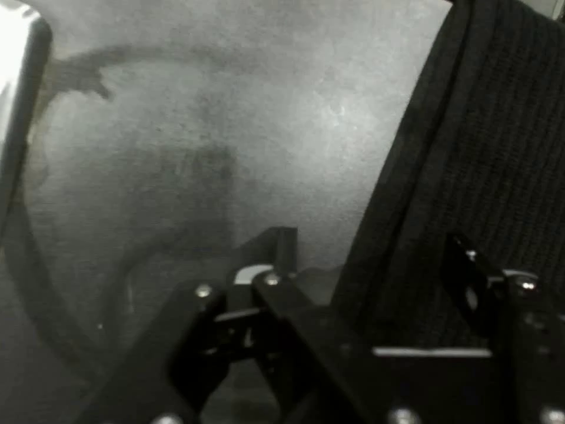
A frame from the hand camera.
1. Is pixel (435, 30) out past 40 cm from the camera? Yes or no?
no
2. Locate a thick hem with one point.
(406, 170)
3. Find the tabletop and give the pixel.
(273, 135)
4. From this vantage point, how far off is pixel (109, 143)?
15.5 cm
